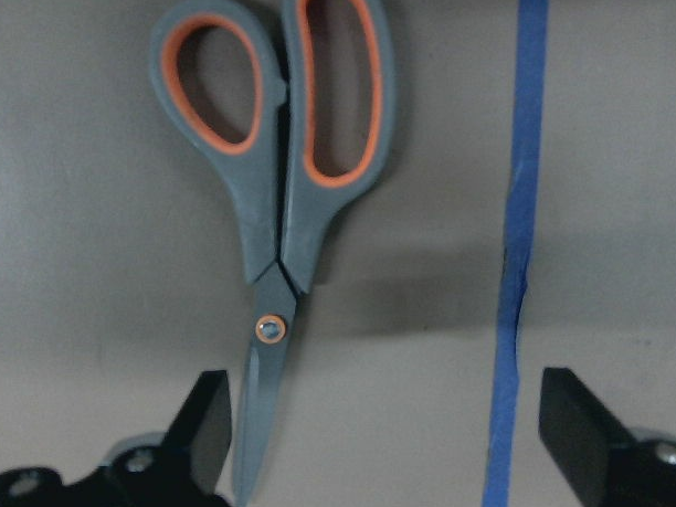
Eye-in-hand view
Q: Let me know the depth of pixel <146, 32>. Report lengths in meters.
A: Depth: 0.174 meters.
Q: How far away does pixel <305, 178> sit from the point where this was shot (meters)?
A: Somewhere near 0.174 meters.
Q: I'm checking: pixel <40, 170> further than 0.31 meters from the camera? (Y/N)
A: N
